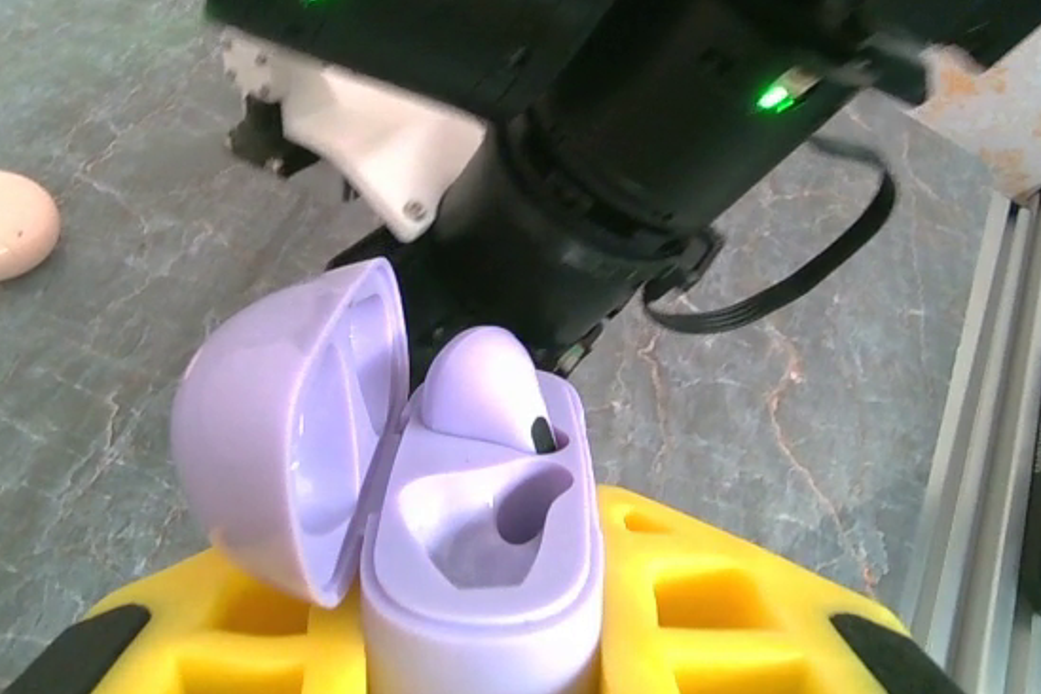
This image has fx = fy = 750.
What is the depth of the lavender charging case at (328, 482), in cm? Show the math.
Real span ≈ 3.8 cm
Endpoints: (182, 482), (592, 482)
Apparent span = 592 − 182 = 410 px
Distance from the camera = focal length × real span ÷ apparent span = 750 × 3.8 ÷ 410 = 7.0 cm
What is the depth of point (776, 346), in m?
0.38
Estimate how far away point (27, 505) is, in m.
0.24
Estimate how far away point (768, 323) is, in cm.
38.8
